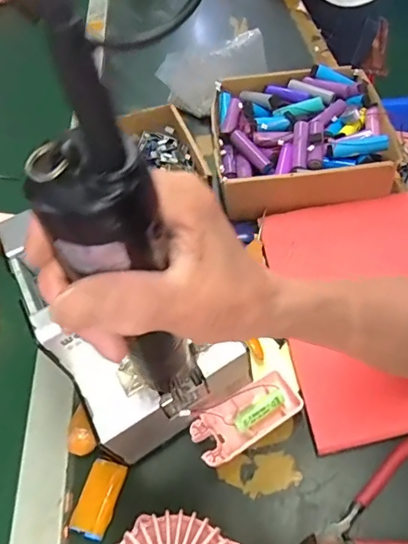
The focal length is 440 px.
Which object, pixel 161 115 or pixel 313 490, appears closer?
pixel 313 490

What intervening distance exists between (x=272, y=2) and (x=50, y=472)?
33.06 inches

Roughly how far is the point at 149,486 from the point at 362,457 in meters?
0.18

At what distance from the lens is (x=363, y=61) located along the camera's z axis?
37.53 inches

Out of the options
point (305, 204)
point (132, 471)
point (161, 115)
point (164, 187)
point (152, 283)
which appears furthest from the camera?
point (161, 115)

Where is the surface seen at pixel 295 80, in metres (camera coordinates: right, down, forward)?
(0.126, -0.264, 0.565)

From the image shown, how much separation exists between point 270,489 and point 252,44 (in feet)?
1.66

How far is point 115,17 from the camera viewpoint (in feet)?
2.72

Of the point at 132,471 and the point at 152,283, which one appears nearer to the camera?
the point at 152,283

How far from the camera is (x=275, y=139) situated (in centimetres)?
52.7

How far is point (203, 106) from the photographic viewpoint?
24.48 inches

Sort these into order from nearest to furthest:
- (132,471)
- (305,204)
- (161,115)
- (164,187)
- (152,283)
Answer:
(152,283) → (164,187) → (132,471) → (305,204) → (161,115)

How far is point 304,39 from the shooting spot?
2.405ft

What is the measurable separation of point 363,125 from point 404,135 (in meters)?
0.45

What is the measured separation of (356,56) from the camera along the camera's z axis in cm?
94.3

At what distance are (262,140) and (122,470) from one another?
38.5cm

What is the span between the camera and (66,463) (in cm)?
39.9

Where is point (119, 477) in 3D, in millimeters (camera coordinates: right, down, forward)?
(-66, 166, 385)

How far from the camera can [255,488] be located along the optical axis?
1.216 feet

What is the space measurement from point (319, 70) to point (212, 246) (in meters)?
0.47

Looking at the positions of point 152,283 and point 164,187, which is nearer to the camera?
point 152,283

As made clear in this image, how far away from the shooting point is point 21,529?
38.2cm

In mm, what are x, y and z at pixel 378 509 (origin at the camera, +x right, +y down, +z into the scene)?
(139, 186, 345)
